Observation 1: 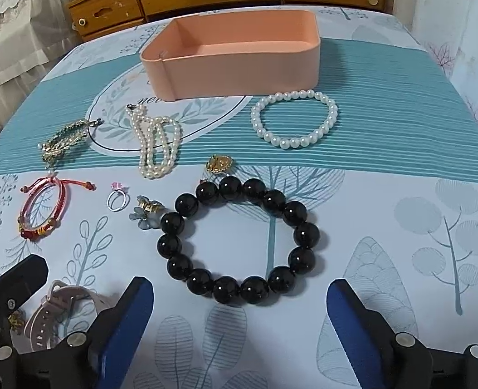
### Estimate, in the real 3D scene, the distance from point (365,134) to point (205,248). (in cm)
The distance is about 15.5 centimeters.

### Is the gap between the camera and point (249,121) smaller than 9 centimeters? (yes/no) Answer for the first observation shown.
No.

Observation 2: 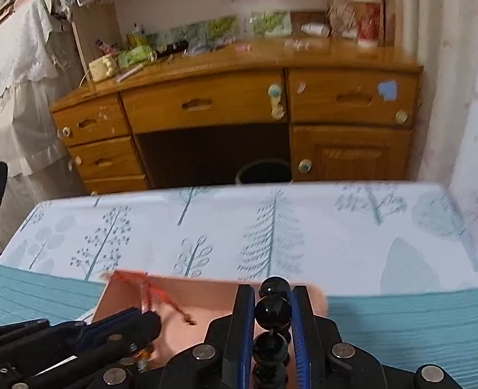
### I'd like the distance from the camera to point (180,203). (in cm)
37.7 centimeters or so.

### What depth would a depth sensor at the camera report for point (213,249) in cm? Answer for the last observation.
Its depth is about 30.3 centimeters.

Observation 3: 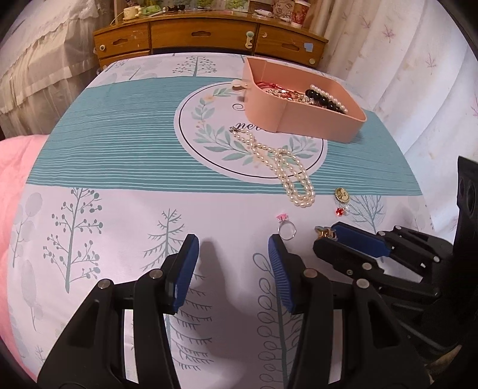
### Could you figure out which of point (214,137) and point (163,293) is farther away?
Looks like point (214,137).

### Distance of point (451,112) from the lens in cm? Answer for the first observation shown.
Around 21.5 centimeters.

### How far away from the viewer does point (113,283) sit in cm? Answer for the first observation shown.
About 16.5 centimeters.

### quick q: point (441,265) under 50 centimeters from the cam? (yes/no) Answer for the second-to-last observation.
Yes.

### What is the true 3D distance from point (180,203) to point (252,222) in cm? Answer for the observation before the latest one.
My estimate is 10.5 centimeters.

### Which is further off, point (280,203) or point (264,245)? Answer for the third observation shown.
Point (280,203) lies farther out.

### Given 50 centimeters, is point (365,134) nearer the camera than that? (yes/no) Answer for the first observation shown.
Yes.

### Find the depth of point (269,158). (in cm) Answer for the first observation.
20.5 centimeters from the camera.

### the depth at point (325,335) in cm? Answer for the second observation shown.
The camera is 8.2 centimeters from point (325,335).

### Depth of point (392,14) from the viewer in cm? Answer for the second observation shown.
Roughly 74.4 centimeters.

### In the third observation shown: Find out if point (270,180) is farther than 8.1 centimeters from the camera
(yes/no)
Yes.

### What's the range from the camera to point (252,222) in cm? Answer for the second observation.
The camera is 32.7 centimeters from point (252,222).

